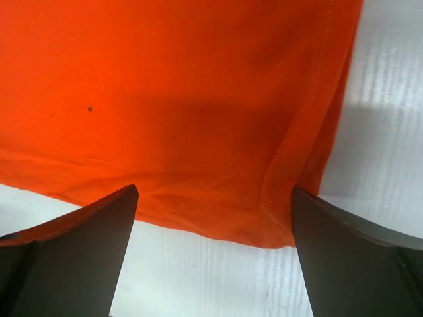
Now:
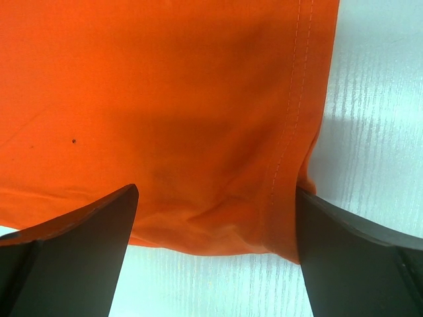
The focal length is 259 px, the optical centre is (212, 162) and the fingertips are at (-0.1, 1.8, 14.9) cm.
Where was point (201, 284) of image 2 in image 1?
[216, 253]
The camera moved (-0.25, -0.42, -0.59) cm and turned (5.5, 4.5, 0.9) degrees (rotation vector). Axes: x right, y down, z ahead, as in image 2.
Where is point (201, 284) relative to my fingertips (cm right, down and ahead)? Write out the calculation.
Same point in image 1: (216, 253)
Lens distortion: small
Without the rotation = (216, 253) rotated by (-5.5, -4.5, -0.9) degrees = (197, 282)
Parallax in x = 197 − 201 = -4 px, too small to triangulate
Depth by eye ≈ 19.0 cm
Right of the camera = (x − centre x) × depth / focal length = (201 − 212) × 19.0 / 259 = -0.8 cm
Down from the camera = (y − centre y) × depth / focal length = (284 − 162) × 19.0 / 259 = 8.9 cm
Offset = (right, down, depth) − fingertips = (-0.8, 8.9, 19.0) − (-0.1, 1.8, 14.9) = (-0.7, 7.1, 4.1) cm
Between the fingers? no
